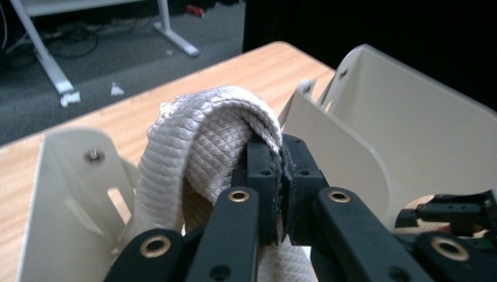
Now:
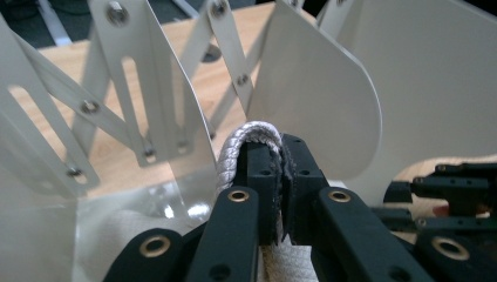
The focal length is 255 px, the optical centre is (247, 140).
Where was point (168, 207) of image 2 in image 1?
hidden
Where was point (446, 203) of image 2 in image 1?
[446, 224]
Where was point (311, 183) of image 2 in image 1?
on the gripper
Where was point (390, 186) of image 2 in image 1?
[400, 213]
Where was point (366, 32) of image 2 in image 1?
[362, 97]
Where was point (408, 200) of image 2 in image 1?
[415, 224]
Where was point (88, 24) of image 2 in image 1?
[85, 65]
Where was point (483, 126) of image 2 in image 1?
[465, 169]
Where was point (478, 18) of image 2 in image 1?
[448, 92]
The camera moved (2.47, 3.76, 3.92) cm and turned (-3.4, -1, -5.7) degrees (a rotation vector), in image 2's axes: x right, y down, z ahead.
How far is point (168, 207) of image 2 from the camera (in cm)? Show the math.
Match in image 1: hidden, so can't triangulate
Depth by eye: about 21.8 cm
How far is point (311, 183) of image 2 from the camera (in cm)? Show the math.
Match in image 1: it moves with the camera, so can't triangulate
Depth by eye: about 7.8 cm
